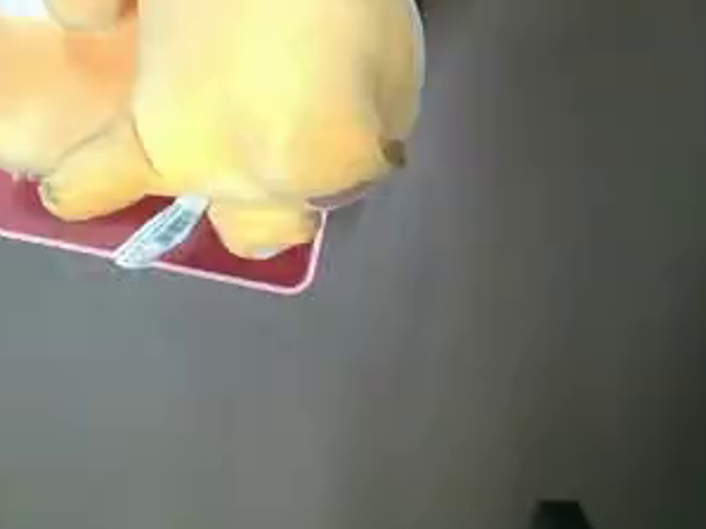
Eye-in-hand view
- What's the range from the camera to pixel (x=260, y=341)?
- ~24.3 inches
- Give the depth of pixel (x=548, y=286) relative to the camera.
- ~23.9 inches
- How far does the camera sit from pixel (x=355, y=62)?
- ~13.7 inches
- What's the range from the camera to pixel (x=643, y=516)?
- ~26.1 inches
- How far does pixel (x=518, y=388) lie from the point of view of this shot?
- ~24.8 inches
